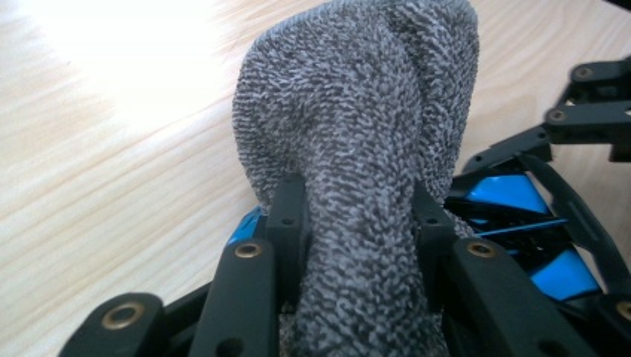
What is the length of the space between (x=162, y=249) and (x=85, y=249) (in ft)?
0.10

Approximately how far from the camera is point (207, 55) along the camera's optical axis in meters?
0.21

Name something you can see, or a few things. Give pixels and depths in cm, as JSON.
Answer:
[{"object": "grey cloth", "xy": [357, 149], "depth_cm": 7.7}]

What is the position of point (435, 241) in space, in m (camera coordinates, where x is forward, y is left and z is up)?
(0.070, -0.026, -0.014)

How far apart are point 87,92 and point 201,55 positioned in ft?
0.23

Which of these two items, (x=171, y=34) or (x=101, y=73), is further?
(x=171, y=34)

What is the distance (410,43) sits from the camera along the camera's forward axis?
0.284 feet

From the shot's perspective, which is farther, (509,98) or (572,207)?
(509,98)

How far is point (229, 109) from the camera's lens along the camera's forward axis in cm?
18.6

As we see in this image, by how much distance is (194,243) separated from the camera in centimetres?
14.2

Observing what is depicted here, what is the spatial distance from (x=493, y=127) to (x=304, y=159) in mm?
161

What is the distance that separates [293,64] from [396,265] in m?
0.06

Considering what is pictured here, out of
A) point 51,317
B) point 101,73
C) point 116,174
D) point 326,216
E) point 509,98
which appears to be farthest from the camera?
point 509,98

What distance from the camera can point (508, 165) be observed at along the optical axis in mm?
146

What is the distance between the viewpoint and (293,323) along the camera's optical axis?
68mm

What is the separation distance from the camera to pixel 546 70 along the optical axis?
237mm

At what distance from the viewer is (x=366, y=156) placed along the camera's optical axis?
7.6 centimetres

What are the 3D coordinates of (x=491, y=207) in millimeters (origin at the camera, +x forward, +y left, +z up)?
(136, -74, -12)
